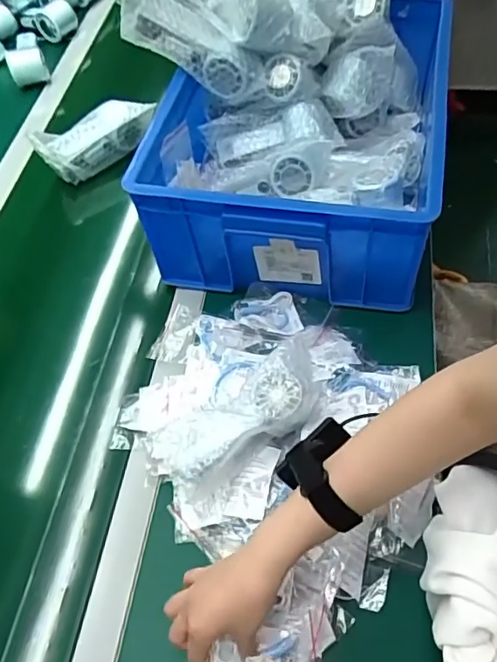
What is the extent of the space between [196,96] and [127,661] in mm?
673

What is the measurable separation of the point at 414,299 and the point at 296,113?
29.0cm

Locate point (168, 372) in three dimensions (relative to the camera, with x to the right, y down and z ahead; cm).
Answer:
(-9.4, 5.0, 64.7)

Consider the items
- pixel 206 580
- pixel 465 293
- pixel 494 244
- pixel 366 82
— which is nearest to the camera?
pixel 206 580

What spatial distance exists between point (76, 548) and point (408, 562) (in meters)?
0.335

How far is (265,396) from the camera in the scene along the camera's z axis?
53.9cm

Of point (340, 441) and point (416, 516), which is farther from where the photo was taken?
point (416, 516)

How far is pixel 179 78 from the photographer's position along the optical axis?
0.731m

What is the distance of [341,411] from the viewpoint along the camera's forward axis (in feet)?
1.884

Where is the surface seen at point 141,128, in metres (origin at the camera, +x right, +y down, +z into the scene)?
(-0.165, -0.314, 0.898)

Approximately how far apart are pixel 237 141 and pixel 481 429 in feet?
1.791

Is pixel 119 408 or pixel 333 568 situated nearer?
pixel 333 568

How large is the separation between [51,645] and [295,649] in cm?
23.2

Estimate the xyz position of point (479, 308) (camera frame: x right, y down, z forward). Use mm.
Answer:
(486, -46, 1111)

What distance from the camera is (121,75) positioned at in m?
1.232

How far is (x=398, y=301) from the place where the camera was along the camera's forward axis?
66.7 cm

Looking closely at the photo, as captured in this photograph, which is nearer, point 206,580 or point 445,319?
point 206,580

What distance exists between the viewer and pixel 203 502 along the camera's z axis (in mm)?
554

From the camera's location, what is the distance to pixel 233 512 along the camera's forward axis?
1.757ft

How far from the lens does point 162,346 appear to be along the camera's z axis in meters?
0.678

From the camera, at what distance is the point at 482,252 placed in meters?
1.877

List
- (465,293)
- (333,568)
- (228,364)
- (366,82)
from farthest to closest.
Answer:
(465,293), (366,82), (228,364), (333,568)

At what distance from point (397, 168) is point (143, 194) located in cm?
29.9
